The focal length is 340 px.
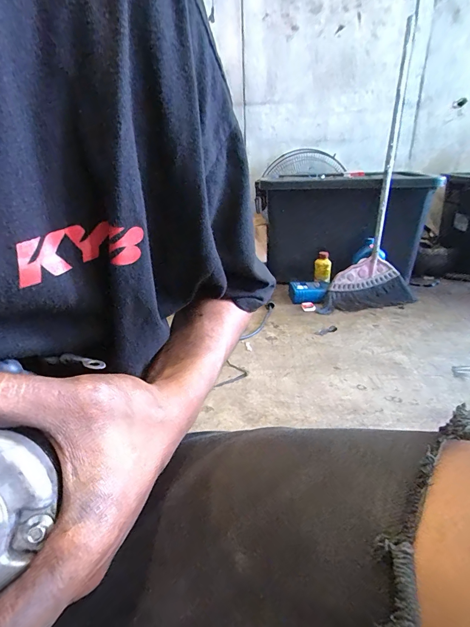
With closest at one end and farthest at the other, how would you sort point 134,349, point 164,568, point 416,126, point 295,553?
point 295,553 < point 164,568 < point 134,349 < point 416,126

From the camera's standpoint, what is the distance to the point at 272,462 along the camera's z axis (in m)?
0.176

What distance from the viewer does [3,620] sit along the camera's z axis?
106 mm

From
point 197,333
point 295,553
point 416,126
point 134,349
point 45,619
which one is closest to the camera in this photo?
point 45,619

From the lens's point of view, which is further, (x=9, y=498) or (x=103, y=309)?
(x=103, y=309)

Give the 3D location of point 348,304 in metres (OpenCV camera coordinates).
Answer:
(0.419, -0.034, 1.260)

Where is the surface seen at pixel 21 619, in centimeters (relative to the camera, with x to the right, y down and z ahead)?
(-6.8, 9.7, 10.8)

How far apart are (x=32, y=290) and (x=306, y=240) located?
5.094 feet

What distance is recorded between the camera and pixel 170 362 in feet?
0.789

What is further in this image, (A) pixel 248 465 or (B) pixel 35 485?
(A) pixel 248 465

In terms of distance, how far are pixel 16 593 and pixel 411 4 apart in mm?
2818

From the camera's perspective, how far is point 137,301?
0.645 ft

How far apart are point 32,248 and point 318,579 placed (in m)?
0.187

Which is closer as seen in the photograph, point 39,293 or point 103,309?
point 39,293

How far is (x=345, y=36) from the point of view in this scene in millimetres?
1860

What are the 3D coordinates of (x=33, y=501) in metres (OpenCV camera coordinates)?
(-0.072, 0.067, 0.122)

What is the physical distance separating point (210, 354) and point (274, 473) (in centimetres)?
10.4

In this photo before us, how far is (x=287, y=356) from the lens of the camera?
970 mm

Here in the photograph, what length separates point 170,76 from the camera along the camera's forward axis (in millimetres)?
177

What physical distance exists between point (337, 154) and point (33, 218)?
195.2 cm

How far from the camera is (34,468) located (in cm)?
12.6

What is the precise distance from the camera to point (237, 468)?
18.4 centimetres

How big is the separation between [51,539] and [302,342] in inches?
37.96
